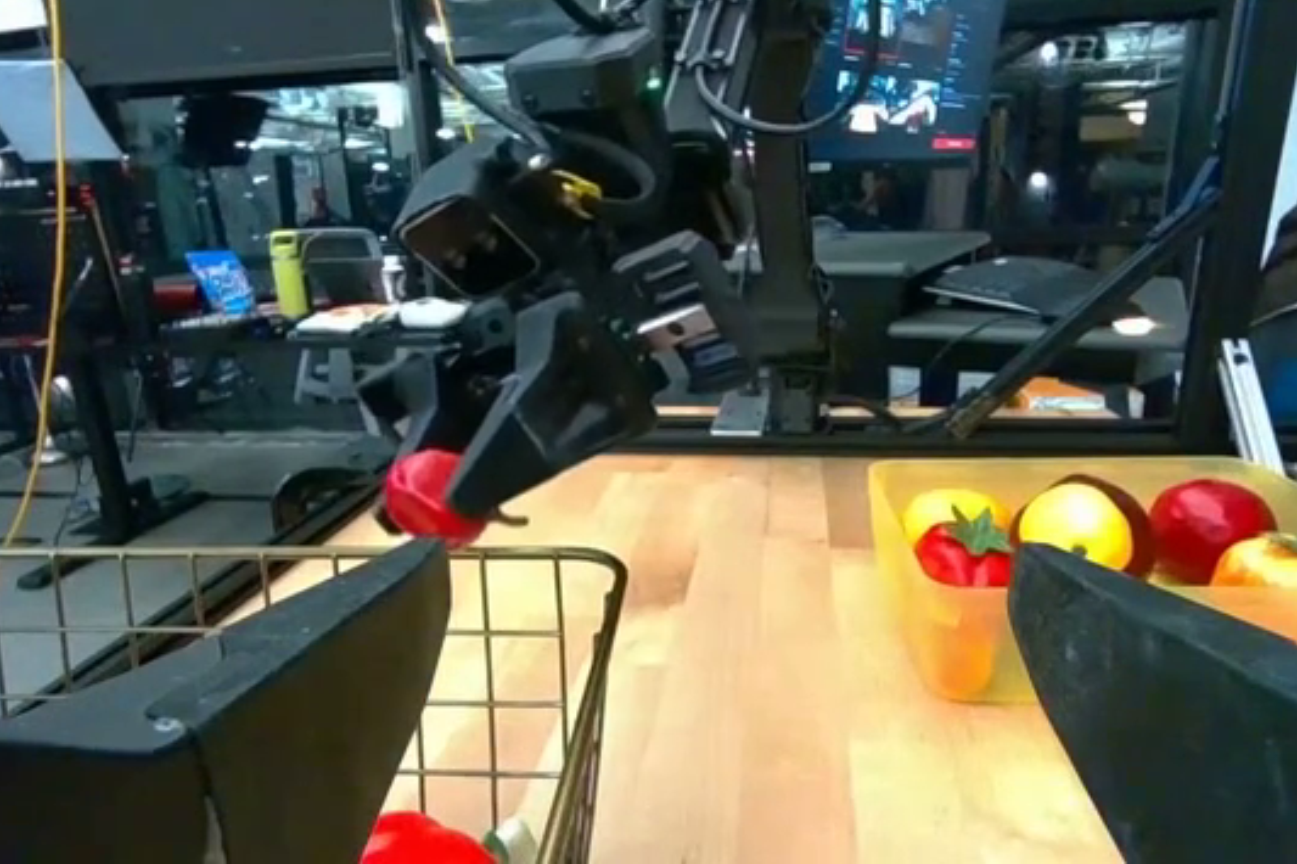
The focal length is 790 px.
If the robot picked up the red fruit at (x=1208, y=514) and carried it over to the basket at (x=500, y=765), would it move up or down in the image?
A. down B. up
Answer: A
Please say whether the red fruit at (x=1208, y=514) appears left or right of the basket at (x=500, y=765) in the photo.
A. left B. right
Answer: B
